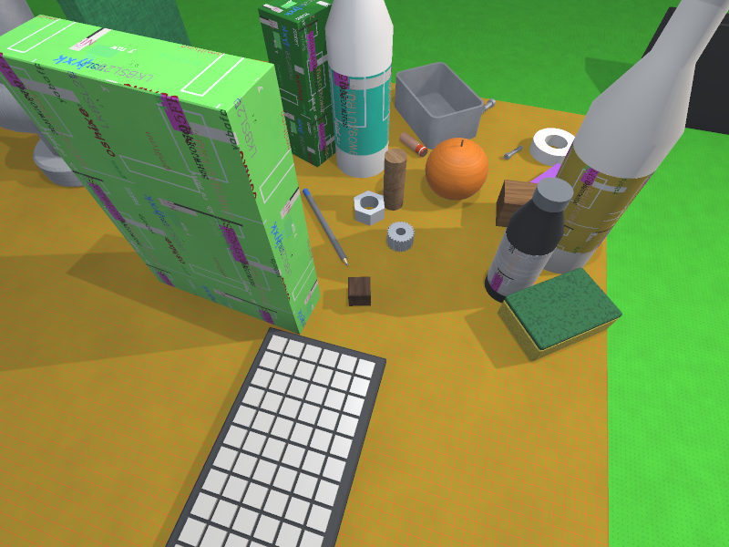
**Question:** Quick sanity check: the spot at pixel 119,387 more than 300 millimeters out from the camera?
(a) No (b) Yes
**Answer:** b

**Question:** Tell me how far into the scene the pen at 325,226 sits, measured from the camera.
(a) 352 millimeters (b) 519 millimeters
**Answer:** b

**Question:** How far away from the viewer does the nut at 369,202 sit?
(a) 542 millimeters (b) 953 millimeters
**Answer:** a

**Question:** Depth-wise, which is further back, the gear at 400,236 or the spot at pixel 299,311?
(a) the gear at 400,236 (b) the spot at pixel 299,311
**Answer:** a

